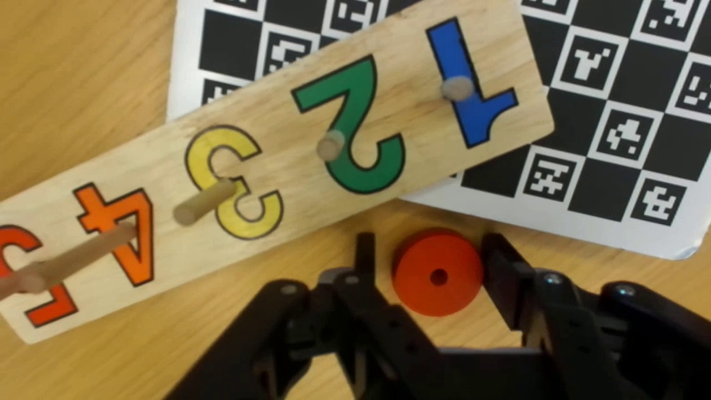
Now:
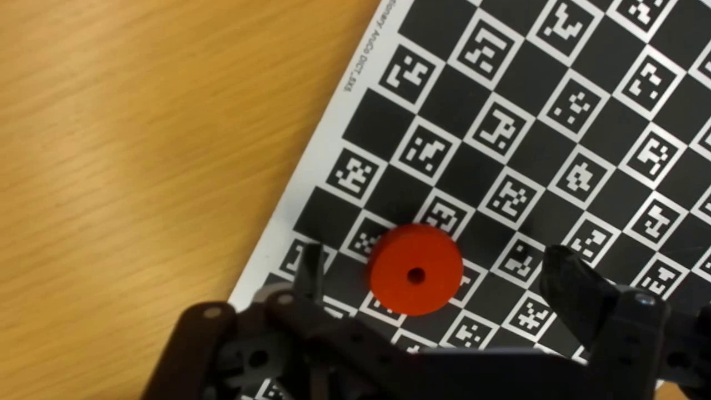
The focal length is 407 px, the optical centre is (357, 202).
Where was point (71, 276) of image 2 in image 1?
out of view
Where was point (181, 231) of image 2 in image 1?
out of view
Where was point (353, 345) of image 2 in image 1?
on the gripper
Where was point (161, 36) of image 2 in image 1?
out of view
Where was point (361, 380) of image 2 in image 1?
on the gripper
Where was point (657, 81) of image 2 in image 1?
out of view
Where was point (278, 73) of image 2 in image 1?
out of view
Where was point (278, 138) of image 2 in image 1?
out of view
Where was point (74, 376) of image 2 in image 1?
[59, 103]
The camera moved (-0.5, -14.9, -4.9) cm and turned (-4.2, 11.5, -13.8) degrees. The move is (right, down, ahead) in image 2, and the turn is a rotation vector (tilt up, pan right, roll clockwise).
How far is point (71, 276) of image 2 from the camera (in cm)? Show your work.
Same point in image 1: out of view, so can't triangulate
Depth ≈ 15.7 cm
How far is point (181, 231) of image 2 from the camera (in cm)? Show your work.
Same point in image 1: out of view, so can't triangulate
Depth ≈ 15.7 cm
